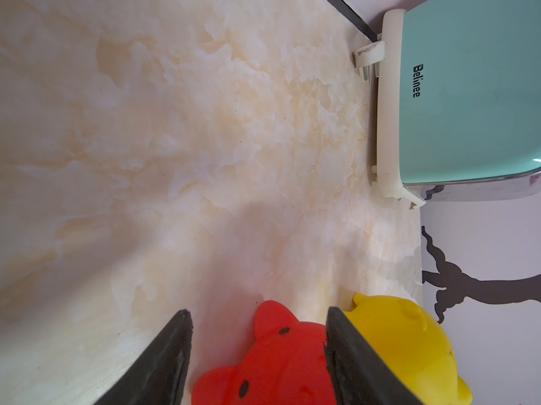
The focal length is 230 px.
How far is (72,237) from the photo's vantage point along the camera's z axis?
9.5cm

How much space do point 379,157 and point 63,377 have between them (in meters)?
0.365

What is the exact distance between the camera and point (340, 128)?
0.278m

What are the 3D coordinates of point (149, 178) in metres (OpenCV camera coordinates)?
(-0.065, -0.012, 0.118)

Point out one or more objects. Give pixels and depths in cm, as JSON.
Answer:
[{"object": "mint-green toaster", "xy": [491, 88], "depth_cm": 27.1}]

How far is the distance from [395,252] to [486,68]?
289 mm

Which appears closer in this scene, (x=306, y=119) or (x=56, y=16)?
(x=56, y=16)

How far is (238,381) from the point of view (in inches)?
4.88

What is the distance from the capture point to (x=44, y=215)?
8.8cm

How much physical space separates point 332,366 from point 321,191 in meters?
0.177

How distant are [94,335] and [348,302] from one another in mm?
272

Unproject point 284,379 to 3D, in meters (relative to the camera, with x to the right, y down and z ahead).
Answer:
(0.006, 0.082, 0.116)

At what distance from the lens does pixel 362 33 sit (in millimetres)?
326

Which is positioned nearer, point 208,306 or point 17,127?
point 17,127

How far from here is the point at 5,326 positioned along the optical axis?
81 millimetres

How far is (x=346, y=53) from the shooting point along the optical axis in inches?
11.35

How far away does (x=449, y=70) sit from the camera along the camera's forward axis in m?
0.300

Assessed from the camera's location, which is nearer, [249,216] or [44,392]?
[44,392]
